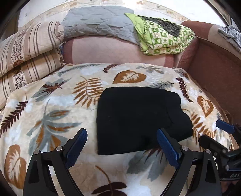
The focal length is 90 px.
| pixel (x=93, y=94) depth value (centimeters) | 26.9 |
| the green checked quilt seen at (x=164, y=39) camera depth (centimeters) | 40.4 |
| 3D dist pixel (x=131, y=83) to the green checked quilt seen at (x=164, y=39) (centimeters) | 36.9 |
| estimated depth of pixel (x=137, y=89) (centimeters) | 22.1 |
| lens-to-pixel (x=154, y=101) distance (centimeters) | 20.2 |
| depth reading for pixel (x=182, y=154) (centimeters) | 6.0 |
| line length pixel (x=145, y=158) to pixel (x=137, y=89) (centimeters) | 15.6 |
